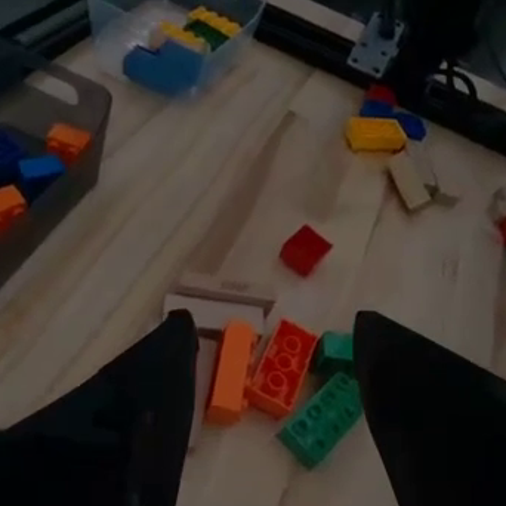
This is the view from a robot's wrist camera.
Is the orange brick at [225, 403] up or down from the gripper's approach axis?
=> Move the gripper down.
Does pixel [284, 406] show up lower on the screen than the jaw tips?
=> Yes.
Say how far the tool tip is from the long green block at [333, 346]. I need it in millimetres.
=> Roughly 250 mm.
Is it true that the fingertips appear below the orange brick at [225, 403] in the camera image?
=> No.
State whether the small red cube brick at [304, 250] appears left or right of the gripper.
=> Right.
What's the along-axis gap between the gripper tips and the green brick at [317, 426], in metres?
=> Still 0.166 m.
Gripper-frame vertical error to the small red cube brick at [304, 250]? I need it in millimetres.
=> Go 81 mm down.
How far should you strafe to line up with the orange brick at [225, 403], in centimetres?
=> 1.8 cm to the left, more or less.
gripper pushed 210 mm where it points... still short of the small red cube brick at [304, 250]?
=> yes
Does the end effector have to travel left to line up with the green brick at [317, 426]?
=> no
